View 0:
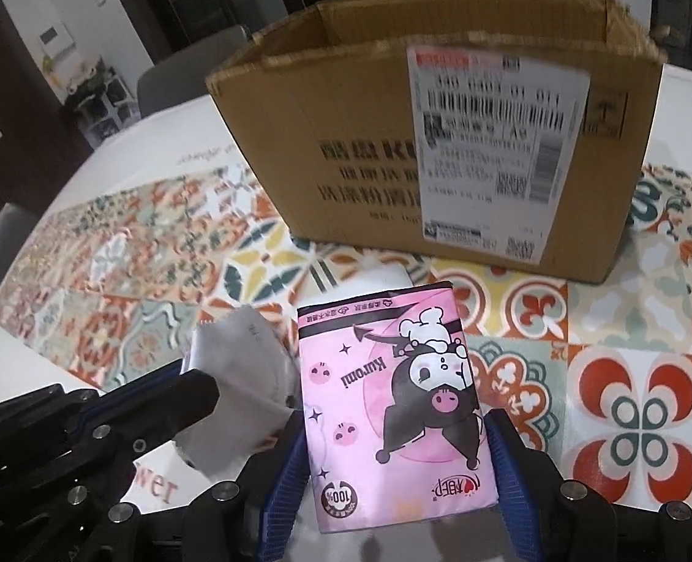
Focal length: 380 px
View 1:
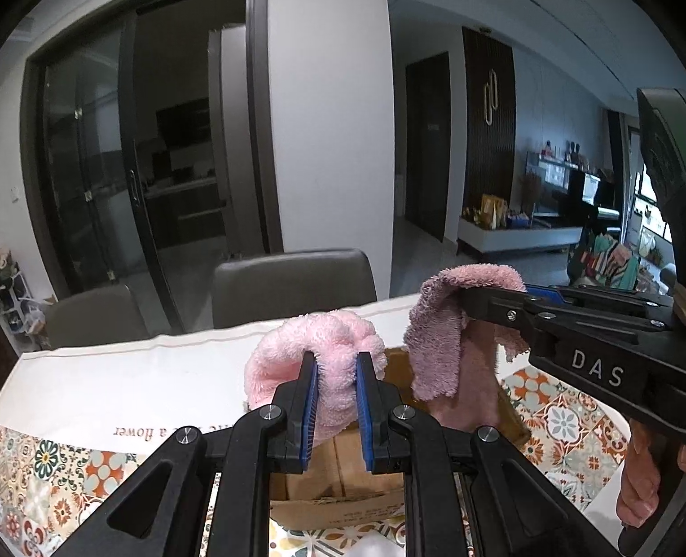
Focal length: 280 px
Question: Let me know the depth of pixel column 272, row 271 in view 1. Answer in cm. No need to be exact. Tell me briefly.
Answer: Somewhere near 58 centimeters.

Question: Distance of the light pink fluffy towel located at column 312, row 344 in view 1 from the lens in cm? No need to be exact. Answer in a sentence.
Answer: The light pink fluffy towel located at column 312, row 344 in view 1 sits about 11 centimeters away.

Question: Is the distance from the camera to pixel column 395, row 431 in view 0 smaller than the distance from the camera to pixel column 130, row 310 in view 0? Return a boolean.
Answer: true

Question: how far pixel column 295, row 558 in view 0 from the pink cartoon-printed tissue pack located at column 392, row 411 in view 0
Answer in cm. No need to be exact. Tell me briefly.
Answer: I'd say 14 centimeters.

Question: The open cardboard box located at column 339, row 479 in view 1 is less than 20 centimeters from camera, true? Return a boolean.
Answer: false

